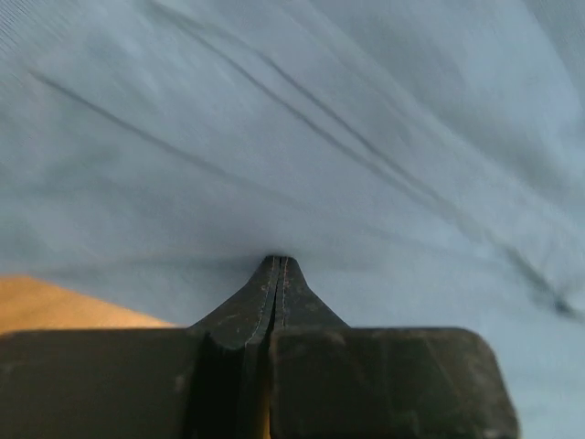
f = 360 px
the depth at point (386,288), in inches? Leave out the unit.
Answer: 6.4
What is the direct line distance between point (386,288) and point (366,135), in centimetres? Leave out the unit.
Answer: 7.1
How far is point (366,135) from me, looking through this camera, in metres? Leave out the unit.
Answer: 0.133
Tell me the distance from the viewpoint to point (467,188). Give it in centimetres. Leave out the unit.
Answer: 14.6
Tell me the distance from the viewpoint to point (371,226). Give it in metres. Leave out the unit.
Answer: 0.149
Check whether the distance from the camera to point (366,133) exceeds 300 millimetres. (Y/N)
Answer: N.
